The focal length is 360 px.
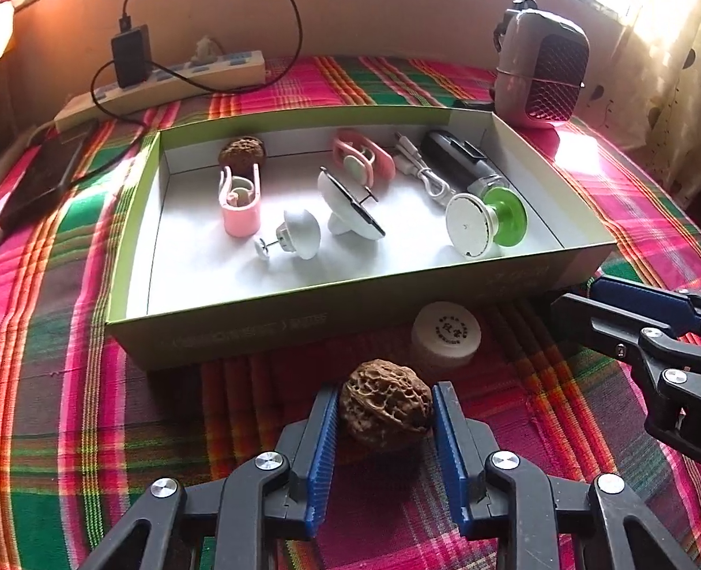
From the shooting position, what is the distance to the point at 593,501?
0.054m

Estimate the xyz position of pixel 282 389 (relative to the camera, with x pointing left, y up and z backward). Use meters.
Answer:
(0.026, -0.039, -0.130)

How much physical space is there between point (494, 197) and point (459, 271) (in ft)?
0.240

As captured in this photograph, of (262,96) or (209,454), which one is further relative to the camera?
(262,96)

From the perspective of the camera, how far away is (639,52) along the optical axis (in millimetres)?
412

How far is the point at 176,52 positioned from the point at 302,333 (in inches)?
18.13

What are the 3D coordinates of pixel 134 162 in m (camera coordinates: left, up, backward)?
(0.169, 0.095, -0.228)

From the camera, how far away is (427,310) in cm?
13.5

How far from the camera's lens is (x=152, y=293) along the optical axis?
0.491 ft

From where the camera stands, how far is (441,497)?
0.106 meters

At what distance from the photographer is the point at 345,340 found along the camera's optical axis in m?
0.144

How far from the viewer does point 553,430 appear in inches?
4.82

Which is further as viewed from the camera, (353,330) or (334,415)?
(353,330)

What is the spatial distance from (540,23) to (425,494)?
37.1 centimetres

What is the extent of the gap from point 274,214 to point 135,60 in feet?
0.977

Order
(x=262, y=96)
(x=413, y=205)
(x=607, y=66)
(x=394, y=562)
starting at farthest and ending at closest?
1. (x=607, y=66)
2. (x=262, y=96)
3. (x=413, y=205)
4. (x=394, y=562)

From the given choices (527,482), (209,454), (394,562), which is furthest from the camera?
(209,454)

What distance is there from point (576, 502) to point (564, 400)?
0.281 ft

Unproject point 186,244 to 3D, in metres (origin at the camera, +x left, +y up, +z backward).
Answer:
(0.086, 0.022, -0.172)

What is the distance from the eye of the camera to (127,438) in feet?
0.360

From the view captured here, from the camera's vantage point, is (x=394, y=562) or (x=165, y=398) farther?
(x=165, y=398)

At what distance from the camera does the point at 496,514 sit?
0.060m

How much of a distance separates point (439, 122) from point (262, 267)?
168 mm
